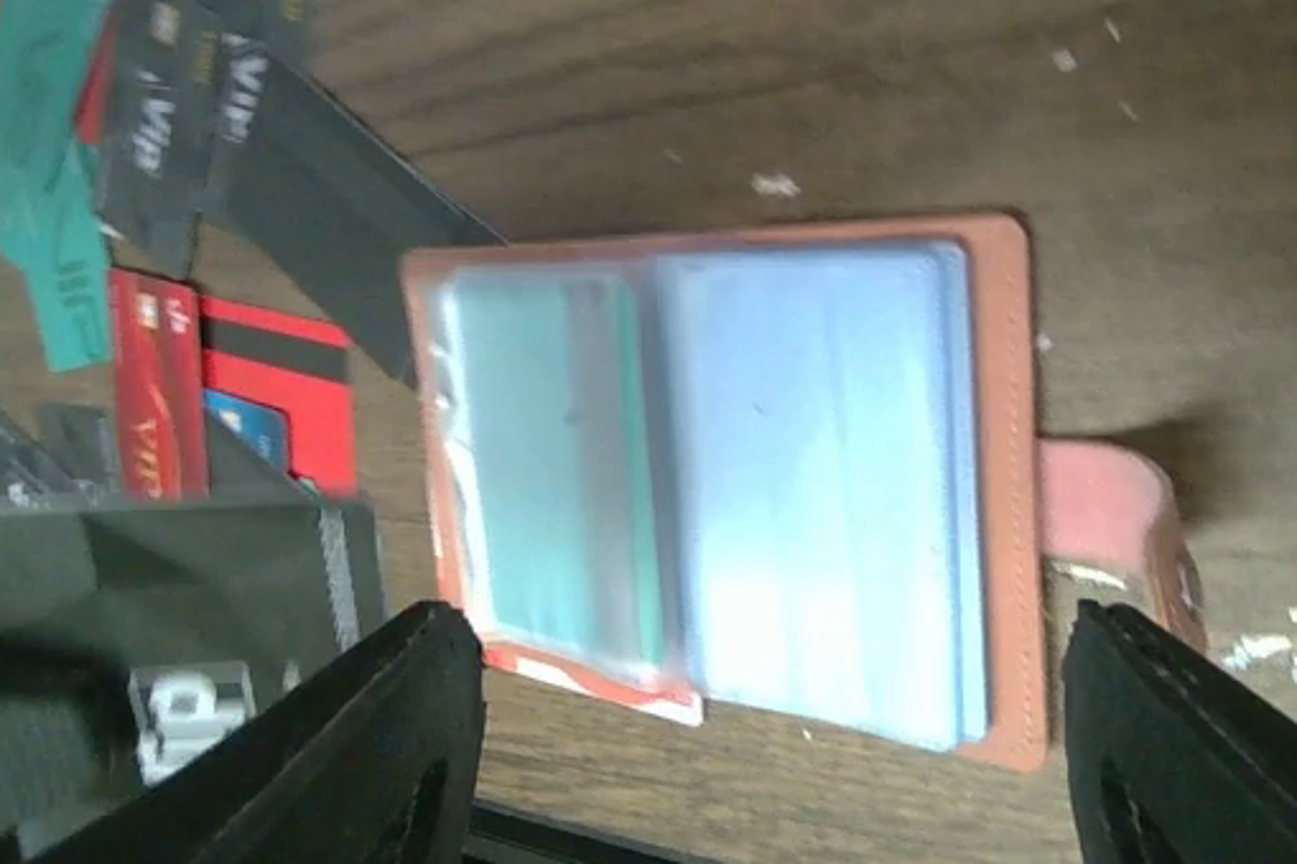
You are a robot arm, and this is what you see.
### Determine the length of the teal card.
approx. 9.1 centimeters

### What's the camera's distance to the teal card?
approx. 22.9 centimeters

